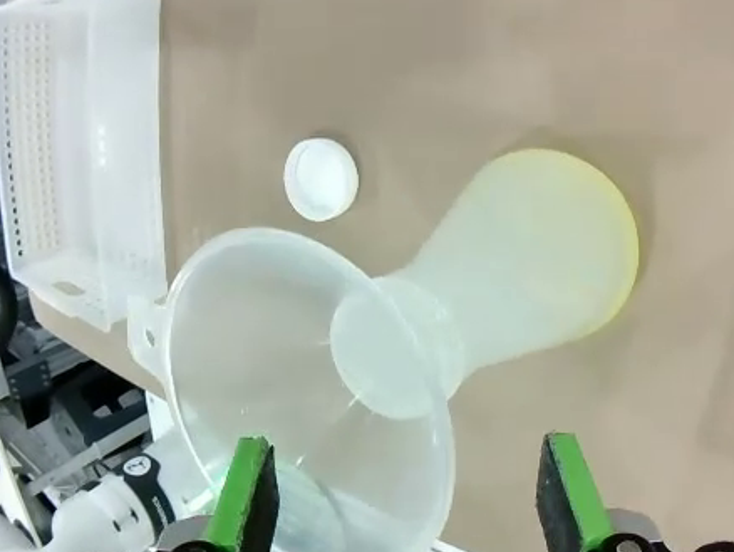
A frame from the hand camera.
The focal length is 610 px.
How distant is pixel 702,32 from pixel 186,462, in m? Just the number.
0.734
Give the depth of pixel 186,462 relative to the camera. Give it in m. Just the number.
0.747
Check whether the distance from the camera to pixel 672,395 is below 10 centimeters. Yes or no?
no
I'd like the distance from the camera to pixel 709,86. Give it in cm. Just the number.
25.5
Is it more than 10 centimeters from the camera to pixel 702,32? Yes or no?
yes
